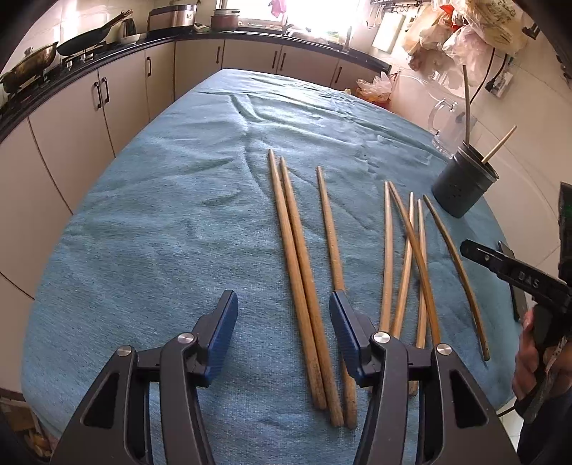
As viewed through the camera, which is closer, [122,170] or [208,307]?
[208,307]

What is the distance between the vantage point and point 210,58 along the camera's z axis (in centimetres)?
101.4

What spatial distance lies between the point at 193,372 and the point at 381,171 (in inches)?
11.89

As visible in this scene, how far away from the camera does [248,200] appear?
185 millimetres

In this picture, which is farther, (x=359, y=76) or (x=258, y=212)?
(x=359, y=76)

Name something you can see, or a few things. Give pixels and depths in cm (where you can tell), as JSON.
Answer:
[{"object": "clear jug", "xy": [445, 122]}, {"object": "blue cloth", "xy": [161, 233], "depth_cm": 14.6}, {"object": "holder", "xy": [461, 186], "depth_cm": 23.3}]

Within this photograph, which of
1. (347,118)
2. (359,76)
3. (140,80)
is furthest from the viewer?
(359,76)

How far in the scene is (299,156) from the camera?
24.2cm

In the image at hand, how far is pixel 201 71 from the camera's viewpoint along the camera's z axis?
3.570ft

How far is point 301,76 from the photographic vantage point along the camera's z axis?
1146 millimetres

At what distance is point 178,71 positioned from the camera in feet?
3.477

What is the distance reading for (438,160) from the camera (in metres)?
0.388

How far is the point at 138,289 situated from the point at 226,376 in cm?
7.9

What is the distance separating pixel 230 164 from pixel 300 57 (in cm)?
135.5

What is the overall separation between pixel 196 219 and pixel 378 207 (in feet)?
0.601

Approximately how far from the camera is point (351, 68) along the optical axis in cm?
105.7

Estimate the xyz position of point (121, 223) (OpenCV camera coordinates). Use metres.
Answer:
(-0.131, -0.012, 0.141)

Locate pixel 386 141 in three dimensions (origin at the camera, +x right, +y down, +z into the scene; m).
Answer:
(0.189, -0.178, 0.346)
